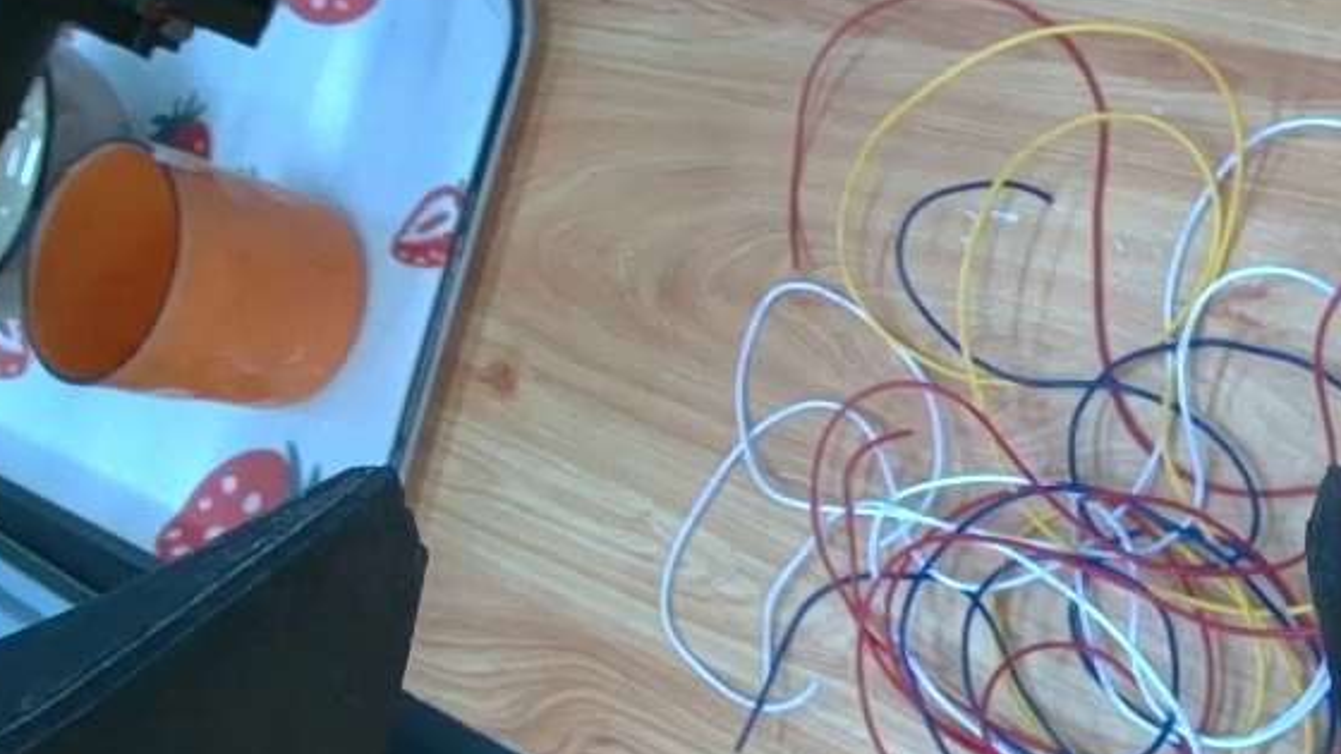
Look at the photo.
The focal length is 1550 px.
Where in the image can you see the orange cup? (x=195, y=278)
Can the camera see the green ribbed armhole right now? nope
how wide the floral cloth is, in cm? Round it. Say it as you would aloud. floral cloth not found
